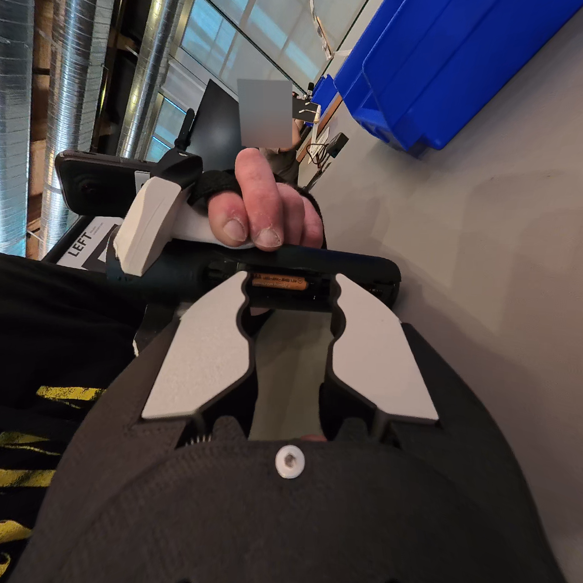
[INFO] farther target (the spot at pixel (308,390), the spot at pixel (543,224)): spot at pixel (308,390)
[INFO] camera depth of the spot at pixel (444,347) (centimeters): 13.2
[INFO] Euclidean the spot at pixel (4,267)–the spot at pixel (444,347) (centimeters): 44.9
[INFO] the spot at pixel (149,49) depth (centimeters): 328.5
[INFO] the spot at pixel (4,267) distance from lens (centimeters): 28.5
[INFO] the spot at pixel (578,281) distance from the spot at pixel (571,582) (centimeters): 9.9
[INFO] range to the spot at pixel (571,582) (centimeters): 6.9
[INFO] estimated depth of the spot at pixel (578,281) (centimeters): 10.0
